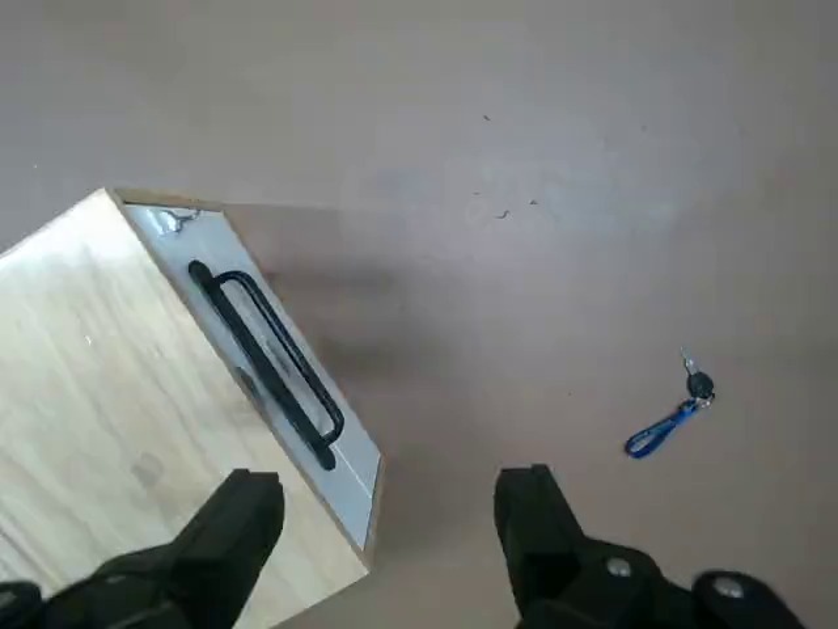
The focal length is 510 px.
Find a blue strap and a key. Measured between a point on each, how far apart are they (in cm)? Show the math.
Blue strap: at (642, 444), depth ~ 59.9 cm
Key: at (699, 383), depth ~ 58.5 cm
Offset across the image ~ 9.7 cm
Depth offset = 59.9 - 58.5 = 1.4 cm
Straight-line distance = sqrt(offset across the image**2 + depth offset**2) = sqrt(9.7**2 + 1.4**2) = 9.8 cm
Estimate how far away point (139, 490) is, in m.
0.378
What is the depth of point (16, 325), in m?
0.355
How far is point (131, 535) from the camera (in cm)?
38.3
